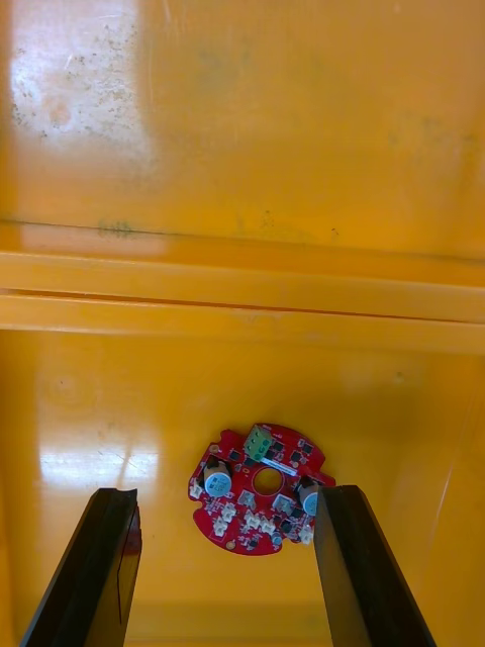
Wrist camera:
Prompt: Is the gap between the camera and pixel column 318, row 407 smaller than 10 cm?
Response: no

